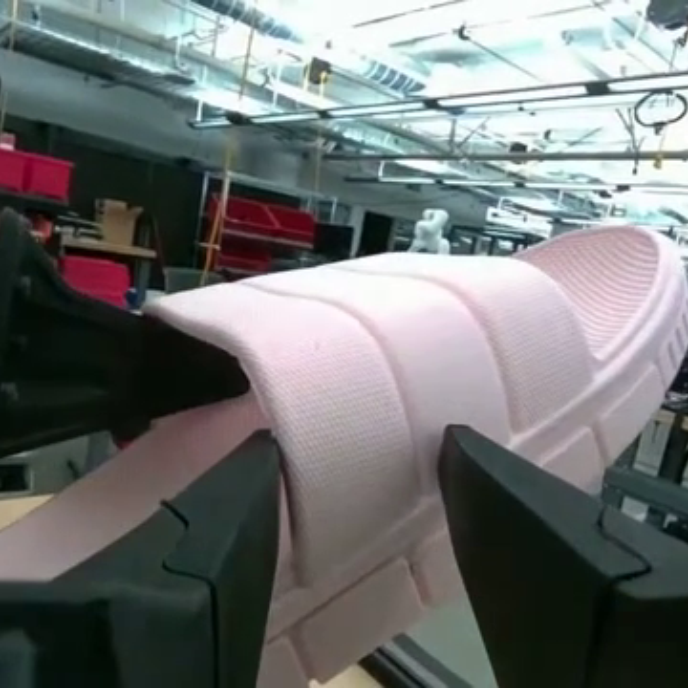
### In this image, is the pink slide at [394, 344] less than 4.7 centimetres from the tips of the fingers?
yes

